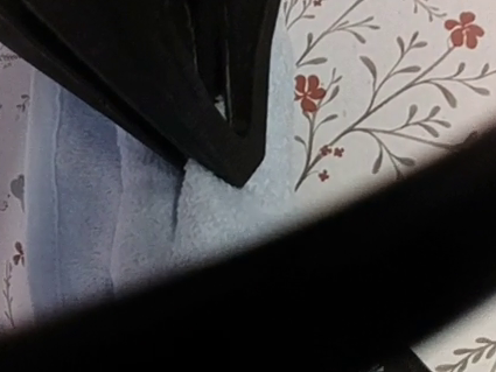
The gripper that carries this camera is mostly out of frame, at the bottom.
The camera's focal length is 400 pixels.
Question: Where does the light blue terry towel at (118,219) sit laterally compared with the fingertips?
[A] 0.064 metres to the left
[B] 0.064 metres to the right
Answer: A

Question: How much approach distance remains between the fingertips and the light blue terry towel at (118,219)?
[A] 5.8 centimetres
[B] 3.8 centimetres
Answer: A

